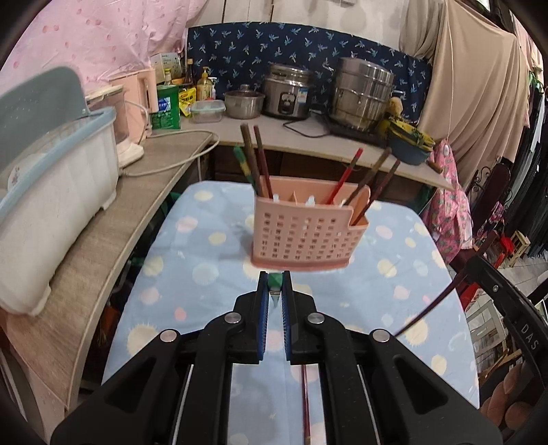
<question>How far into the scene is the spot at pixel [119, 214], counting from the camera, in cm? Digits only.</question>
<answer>32.6</answer>
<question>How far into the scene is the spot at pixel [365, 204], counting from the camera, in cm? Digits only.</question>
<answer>33.3</answer>
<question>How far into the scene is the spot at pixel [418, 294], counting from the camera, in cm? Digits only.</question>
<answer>33.8</answer>
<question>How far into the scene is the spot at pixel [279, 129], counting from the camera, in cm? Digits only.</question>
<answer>79.2</answer>
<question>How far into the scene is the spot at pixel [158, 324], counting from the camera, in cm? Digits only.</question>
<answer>25.8</answer>
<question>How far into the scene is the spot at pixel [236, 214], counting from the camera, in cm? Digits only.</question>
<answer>45.7</answer>
